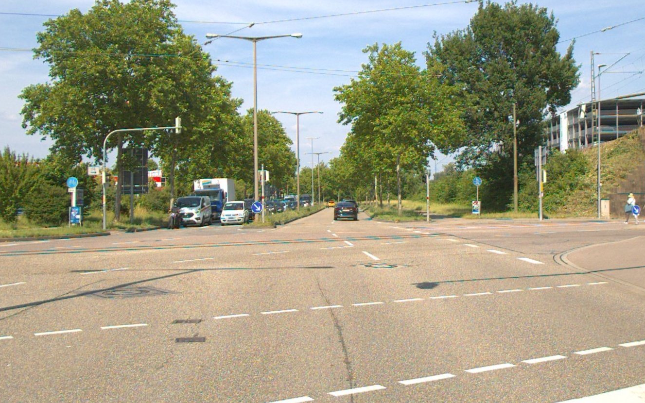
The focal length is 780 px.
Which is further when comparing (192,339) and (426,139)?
(426,139)

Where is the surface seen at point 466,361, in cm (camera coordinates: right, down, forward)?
(132, 139, 713)

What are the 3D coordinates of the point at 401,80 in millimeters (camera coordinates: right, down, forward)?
(5868, -8587, 57962)

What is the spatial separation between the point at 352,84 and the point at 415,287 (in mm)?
47707

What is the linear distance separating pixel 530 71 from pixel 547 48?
11.9 feet

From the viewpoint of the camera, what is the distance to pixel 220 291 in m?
12.5

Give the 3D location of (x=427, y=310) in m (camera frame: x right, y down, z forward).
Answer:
(1.37, 1.36, 10.22)

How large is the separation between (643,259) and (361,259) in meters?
6.44

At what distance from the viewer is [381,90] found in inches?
2271

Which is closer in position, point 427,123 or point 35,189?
point 35,189

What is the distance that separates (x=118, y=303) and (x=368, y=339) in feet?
14.2

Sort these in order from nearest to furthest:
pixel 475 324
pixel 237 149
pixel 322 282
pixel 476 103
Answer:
1. pixel 475 324
2. pixel 322 282
3. pixel 476 103
4. pixel 237 149

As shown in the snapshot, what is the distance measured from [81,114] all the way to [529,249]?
3121 centimetres

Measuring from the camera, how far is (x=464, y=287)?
41.6ft

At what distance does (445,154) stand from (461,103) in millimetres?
3899

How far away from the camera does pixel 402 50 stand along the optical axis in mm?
60316

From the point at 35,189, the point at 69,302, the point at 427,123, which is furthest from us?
the point at 427,123

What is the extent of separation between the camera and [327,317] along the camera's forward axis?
968 centimetres

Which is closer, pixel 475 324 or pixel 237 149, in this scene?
pixel 475 324

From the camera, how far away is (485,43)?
6352 cm

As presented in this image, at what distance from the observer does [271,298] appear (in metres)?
11.4

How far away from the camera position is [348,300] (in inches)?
442

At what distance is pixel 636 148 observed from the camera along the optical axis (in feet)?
193
